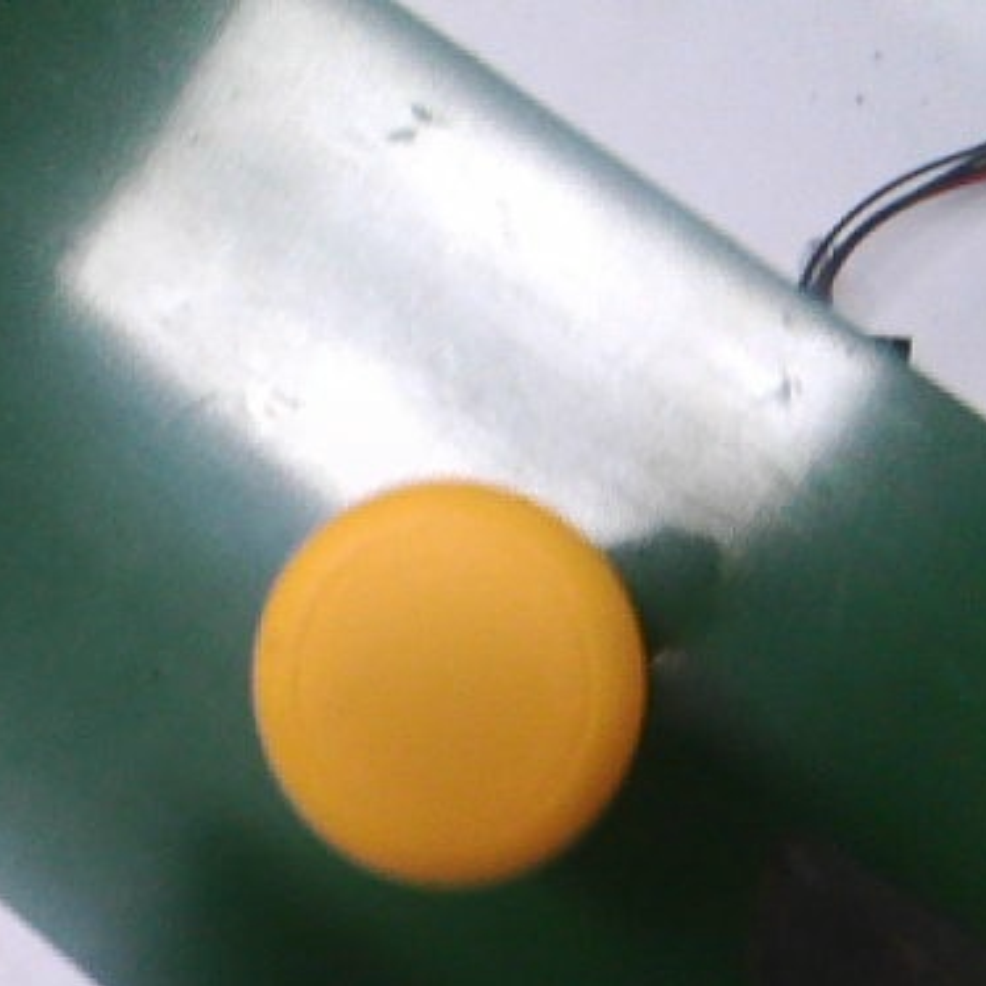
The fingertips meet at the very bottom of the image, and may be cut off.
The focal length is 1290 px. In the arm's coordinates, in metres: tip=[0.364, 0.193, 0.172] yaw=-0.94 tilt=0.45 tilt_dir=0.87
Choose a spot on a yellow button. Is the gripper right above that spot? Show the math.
Yellow button: at (446, 673)
Where the gripper would land: (408, 850)
Offset right in the picture ≈ 0.009 m
Offset up in the picture ≈ 0.026 m
Picture right, in the arm's axes = (cos(yaw), sin(yaw)) = (cos(-0.94), sin(-0.94)) = (0.590, -0.808)
Picture up, in the arm's axes = (-sin(yaw), cos(yaw)) = (0.808, 0.590)
Move = offset right × picture right + offset up × picture up = 0.009 × (0.590, -0.808) + 0.026 × (0.808, 0.590) = (0.026, 0.008) m
New position = tip + move = (0.364, 0.193) + (0.026, 0.008) = (0.390, 0.201) m
Length of the move = √(0.026² + 0.008²) = 0.027 m
Lined up (within 0.02 m)? 0.027 ≥ 0.02, so no
